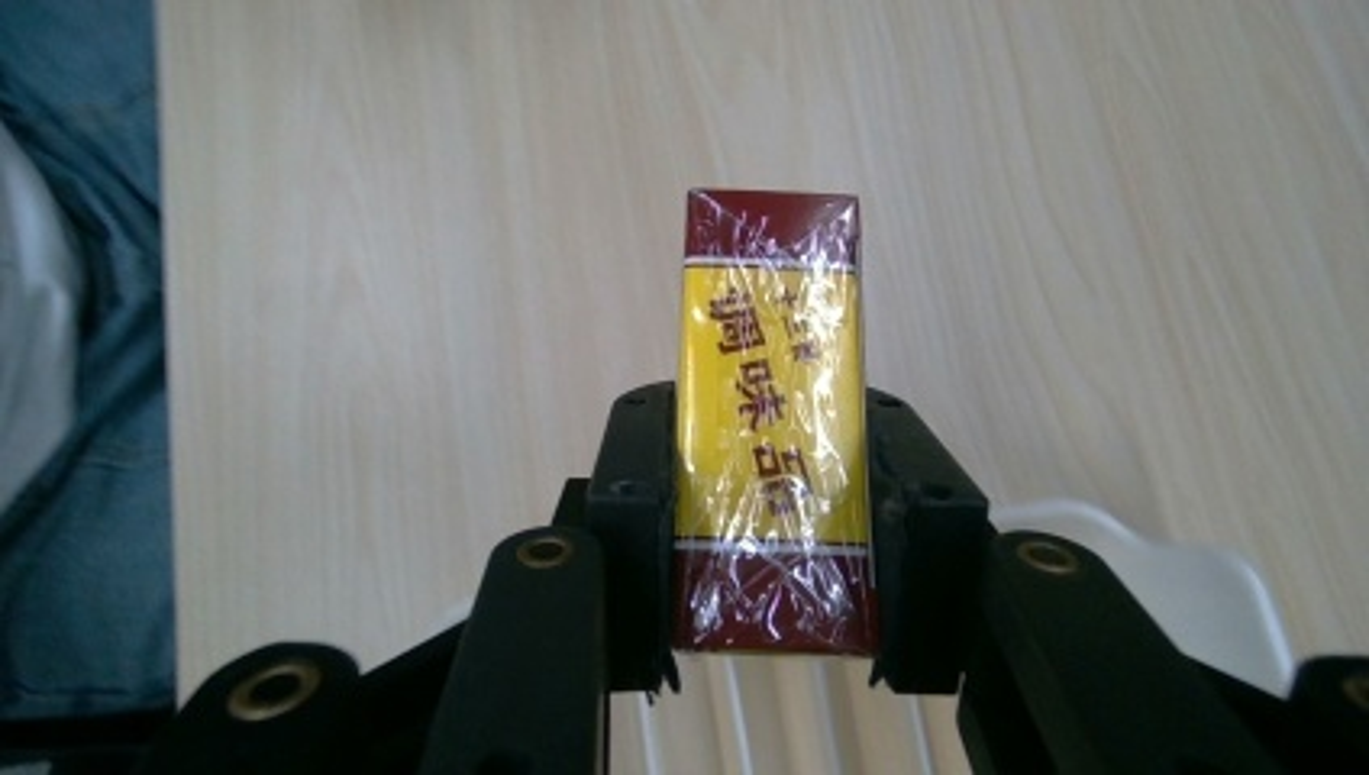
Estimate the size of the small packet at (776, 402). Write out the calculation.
Real size: about 5.9 cm
Edge pixels: (776, 192), (776, 650)
Size in pixels = 650 - 192 = 458 px
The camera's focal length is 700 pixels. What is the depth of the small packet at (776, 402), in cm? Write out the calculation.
Distance = focal length * real size / size in pixels = 700 * 5.9 / 458 = 9.0 cm
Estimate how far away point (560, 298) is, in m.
0.283
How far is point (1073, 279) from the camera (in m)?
0.295
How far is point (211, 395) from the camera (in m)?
0.269
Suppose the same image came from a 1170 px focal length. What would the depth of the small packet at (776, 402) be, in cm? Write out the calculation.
Distance = focal length * real size / size in pixels = 1170 * 5.9 / 458 = 15.1 cm
